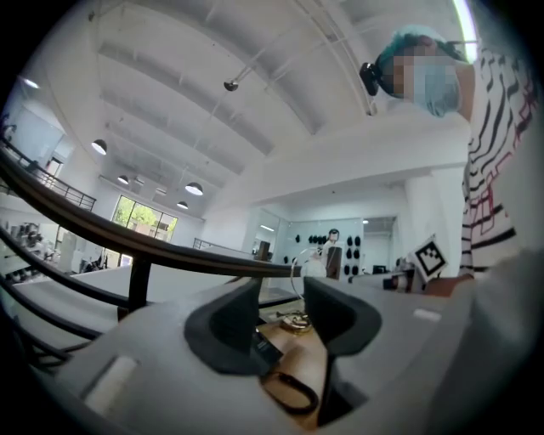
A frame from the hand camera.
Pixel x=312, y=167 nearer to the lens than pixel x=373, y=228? Yes.
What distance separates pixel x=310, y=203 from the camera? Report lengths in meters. Around 4.73 meters.
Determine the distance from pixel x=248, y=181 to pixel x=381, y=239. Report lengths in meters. Around 4.98 meters.
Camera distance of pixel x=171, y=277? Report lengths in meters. Around 1.34 meters.
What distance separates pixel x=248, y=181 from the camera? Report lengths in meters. Around 4.00 meters.
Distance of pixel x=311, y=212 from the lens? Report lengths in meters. Around 4.62 meters.
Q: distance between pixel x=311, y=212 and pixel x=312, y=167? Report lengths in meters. Around 2.41 meters.
